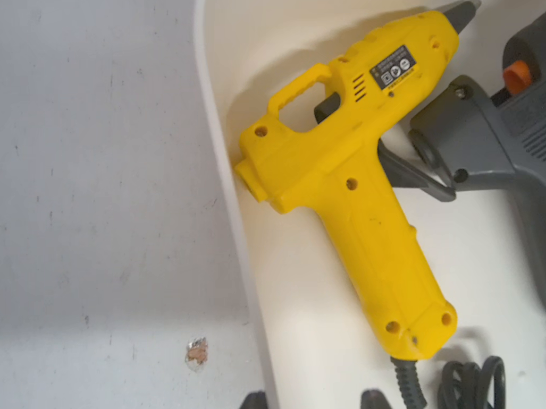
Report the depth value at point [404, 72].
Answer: 0.143 meters.
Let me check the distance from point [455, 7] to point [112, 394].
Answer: 0.215 meters.
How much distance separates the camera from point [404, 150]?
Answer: 0.163 meters.
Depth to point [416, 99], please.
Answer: 0.146 meters.
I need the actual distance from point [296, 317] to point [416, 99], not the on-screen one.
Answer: 0.103 meters.
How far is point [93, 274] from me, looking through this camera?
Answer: 0.150 meters.
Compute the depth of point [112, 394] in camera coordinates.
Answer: 0.150 meters.
